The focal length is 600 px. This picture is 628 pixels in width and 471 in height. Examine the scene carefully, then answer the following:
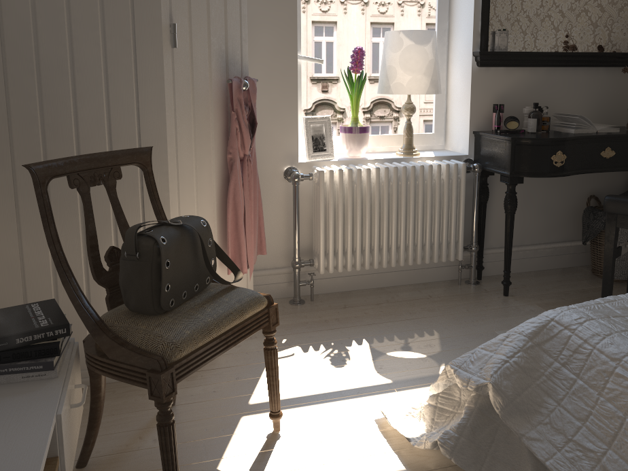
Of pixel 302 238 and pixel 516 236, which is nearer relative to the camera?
pixel 302 238

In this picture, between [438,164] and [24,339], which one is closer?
[24,339]

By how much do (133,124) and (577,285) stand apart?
8.09 ft

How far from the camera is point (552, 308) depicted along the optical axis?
2.97 metres

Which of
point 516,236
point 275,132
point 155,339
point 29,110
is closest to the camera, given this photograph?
point 155,339

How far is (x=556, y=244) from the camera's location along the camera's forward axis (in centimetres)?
350

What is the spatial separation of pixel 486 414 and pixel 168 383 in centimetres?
83

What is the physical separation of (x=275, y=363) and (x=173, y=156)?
32.8 inches

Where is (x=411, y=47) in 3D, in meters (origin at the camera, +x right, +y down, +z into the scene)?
(0.49, -0.94, 2.93)

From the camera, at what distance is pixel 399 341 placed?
2619 mm

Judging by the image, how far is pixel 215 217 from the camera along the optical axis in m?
2.46

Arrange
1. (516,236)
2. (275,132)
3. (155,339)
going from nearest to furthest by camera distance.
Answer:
(155,339)
(275,132)
(516,236)

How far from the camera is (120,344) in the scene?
1553 millimetres

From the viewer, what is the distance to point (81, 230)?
7.04 feet

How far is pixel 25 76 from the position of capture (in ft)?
6.44

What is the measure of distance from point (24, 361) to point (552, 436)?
4.04ft

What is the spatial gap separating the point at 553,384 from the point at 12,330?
130 cm

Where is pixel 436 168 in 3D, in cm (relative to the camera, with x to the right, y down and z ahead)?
(62, -34, 301)

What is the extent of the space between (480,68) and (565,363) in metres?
1.99

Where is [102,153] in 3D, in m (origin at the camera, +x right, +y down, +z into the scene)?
(-0.66, -0.25, 1.84)

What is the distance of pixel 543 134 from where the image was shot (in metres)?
2.98

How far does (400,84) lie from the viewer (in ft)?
9.75

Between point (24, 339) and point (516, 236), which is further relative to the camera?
point (516, 236)
